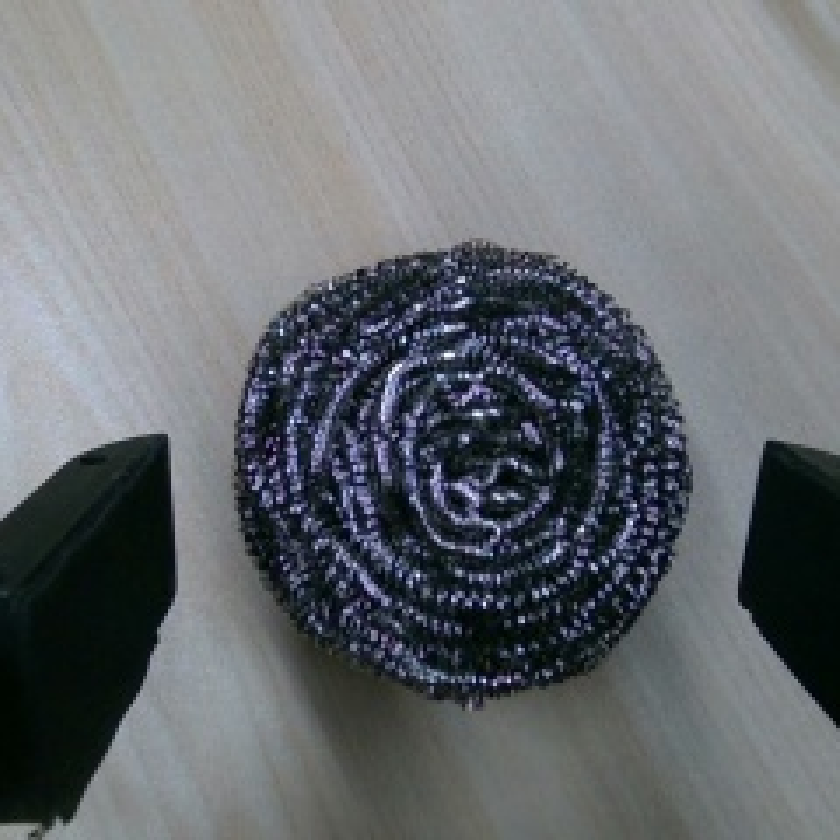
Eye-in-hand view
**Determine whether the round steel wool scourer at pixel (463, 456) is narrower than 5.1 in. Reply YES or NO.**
YES

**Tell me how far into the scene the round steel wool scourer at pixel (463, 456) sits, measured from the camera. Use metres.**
Around 0.091 m.

